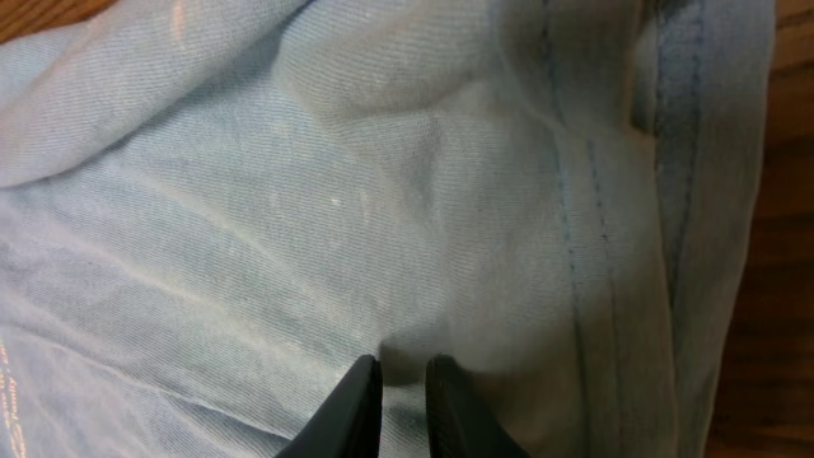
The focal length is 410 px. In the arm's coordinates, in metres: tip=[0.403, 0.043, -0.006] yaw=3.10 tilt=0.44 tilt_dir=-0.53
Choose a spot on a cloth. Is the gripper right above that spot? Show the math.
Cloth: pixel (319, 191)
Spot straight below the gripper: (405, 375)
Offset right in the picture ~ -0.024 m
Offset up in the picture ~ 0.041 m
Picture right, in the arm's axes = (cos(yaw), sin(yaw)) = (cos(3.10), sin(3.10)) = (-0.999, 0.042)
Picture up, in the arm's axes = (-sin(yaw), cos(yaw)) = (-0.042, -0.999)
Move = offset right * picture right + offset up * picture up = -0.024 * (-0.999, 0.042) + 0.041 * (-0.042, -0.999) = (0.022, -0.042) m
Goal = tip + move = (0.403, 0.043) + (0.022, -0.042) = (0.425, 0.001) m
Length of the move = sqrt(0.022**2 + (-0.042)**2) = 0.047 m
Lined up (within 0.02 m)? 0.047 >= 0.02, so no
